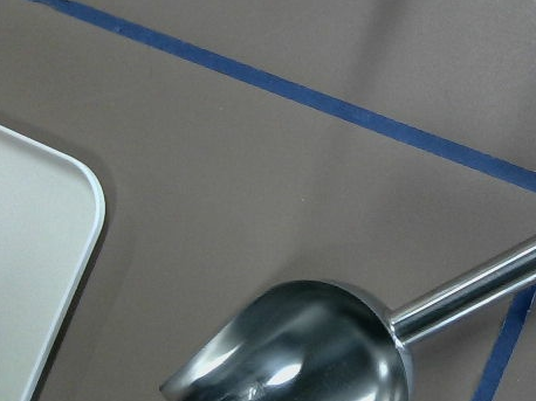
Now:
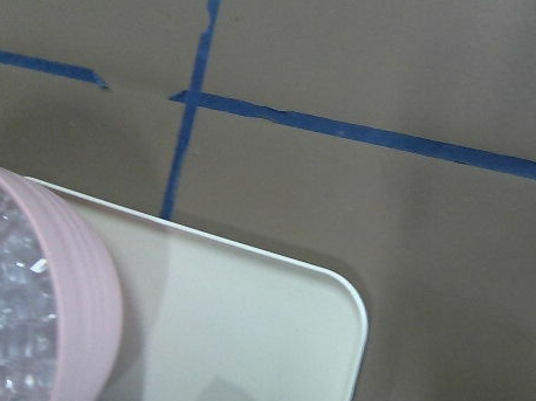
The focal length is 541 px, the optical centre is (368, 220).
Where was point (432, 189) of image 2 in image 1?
[191, 95]
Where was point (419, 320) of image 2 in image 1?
[158, 220]
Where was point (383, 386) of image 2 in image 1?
[114, 281]
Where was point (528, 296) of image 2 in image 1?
[260, 206]
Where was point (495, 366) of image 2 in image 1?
[220, 270]
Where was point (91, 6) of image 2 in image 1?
out of view
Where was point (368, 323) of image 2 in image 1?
[106, 214]
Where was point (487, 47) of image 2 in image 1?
out of view
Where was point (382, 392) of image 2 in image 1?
[112, 287]
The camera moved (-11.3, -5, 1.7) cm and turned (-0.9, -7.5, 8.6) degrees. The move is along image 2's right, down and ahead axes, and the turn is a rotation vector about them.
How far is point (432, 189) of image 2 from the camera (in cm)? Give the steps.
In image 1: (191, 95)
Lens distortion: small
With the camera's turn undone = (191, 95) rotated by (0.9, 7.5, -8.6) degrees = (249, 112)
Parallax in x = 249 - 432 = -183 px
Pixels from centre = 249 - 368 = -119 px
Depth = (focal length · move right - pixels from centre · move ahead) / parallax = (541 · (-11.3) - (-119) · 1.7) / (-183) = (-6113.3 - (-202.3)) / (-183) = -5911 / (-183) = 32.3 cm
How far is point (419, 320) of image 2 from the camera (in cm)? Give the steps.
In image 1: (158, 220)
Lens distortion: small
With the camera's turn undone = (158, 220) rotated by (0.9, 7.5, -8.6) degrees = (237, 237)
Parallax in x = 237 - 419 = -182 px
Pixels from centre = 237 - 368 = -131 px
Depth = (focal length · move right - pixels from centre · move ahead) / parallax = (541 · (-11.3) - (-131) · 1.7) / (-182) = (-6113.3 - (-222.7)) / (-182) = -5890.6 / (-182) = 32.4 cm
